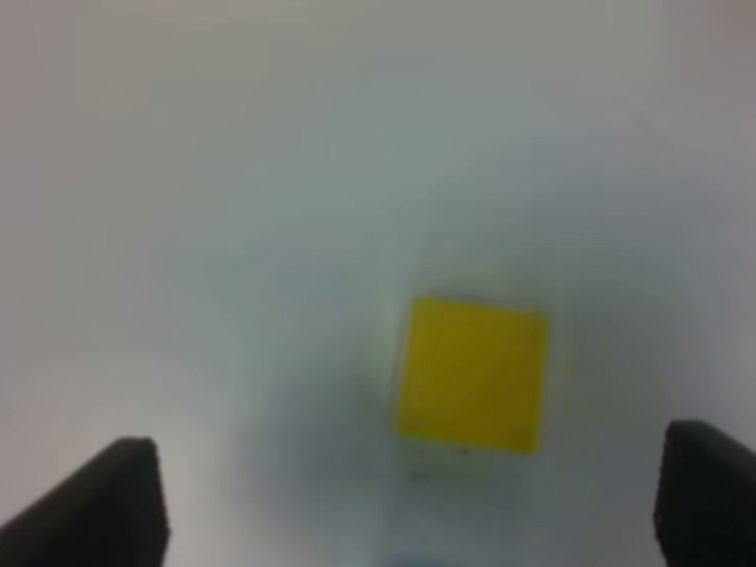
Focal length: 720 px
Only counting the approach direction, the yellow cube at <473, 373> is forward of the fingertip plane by 3 in.
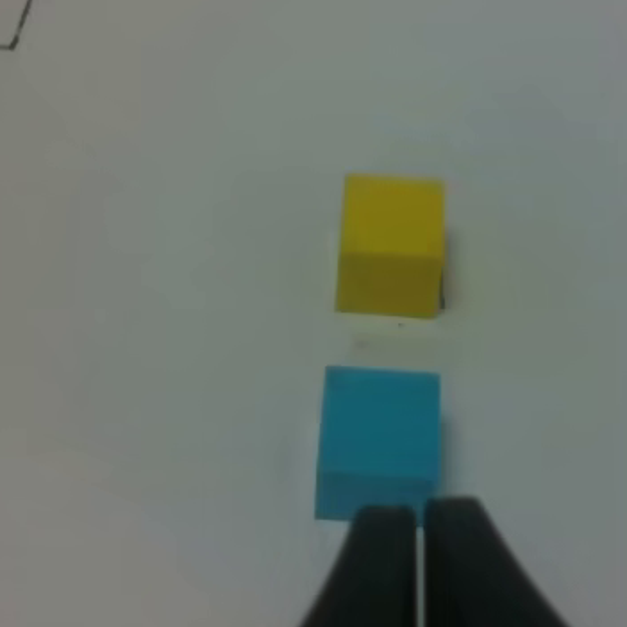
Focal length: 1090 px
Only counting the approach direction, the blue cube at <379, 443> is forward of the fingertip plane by 8 in.
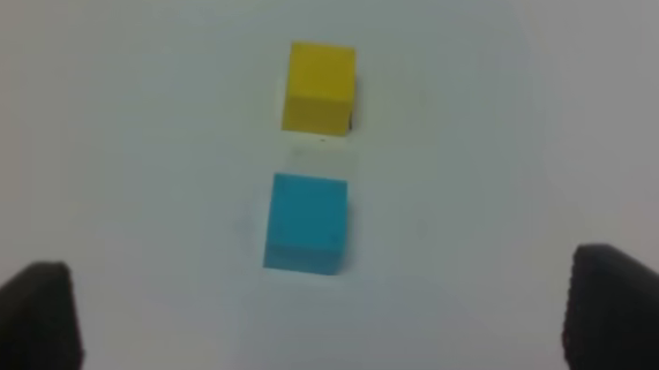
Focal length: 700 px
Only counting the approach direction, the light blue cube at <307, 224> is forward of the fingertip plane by 8 in.
